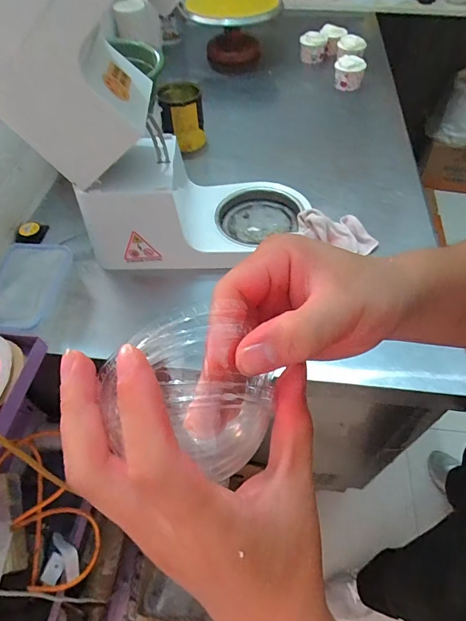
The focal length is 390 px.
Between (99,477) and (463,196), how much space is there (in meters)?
2.426

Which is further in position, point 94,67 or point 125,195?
point 125,195

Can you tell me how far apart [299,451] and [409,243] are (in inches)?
26.11

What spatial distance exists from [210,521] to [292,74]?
132.9 centimetres

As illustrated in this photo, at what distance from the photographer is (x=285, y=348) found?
0.512ft

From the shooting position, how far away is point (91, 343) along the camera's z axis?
787 mm

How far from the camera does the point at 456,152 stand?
6.560 feet

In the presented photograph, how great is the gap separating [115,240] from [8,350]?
0.232 meters

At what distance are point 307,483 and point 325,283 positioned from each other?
8.8cm

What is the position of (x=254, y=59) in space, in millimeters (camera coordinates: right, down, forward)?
(64, -764, 1179)

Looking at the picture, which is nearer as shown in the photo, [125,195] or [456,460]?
[125,195]

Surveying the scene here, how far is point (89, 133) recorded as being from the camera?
490 mm

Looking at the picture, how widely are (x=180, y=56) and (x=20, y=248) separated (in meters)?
0.877

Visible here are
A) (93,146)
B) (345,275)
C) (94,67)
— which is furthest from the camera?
(93,146)

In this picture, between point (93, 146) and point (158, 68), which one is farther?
point (158, 68)

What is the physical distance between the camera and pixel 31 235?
2.358 ft

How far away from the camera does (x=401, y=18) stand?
1.424m

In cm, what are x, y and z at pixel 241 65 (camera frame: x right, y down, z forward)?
(2.5, -76.2, 120.0)

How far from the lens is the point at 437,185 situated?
81.75 inches

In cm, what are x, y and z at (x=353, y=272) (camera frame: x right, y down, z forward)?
(5.7, -1.8, 18.5)

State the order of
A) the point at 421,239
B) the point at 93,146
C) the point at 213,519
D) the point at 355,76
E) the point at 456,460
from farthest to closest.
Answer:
1. the point at 456,460
2. the point at 355,76
3. the point at 421,239
4. the point at 93,146
5. the point at 213,519

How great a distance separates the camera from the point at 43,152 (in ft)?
1.697

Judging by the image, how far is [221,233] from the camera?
2.228 feet
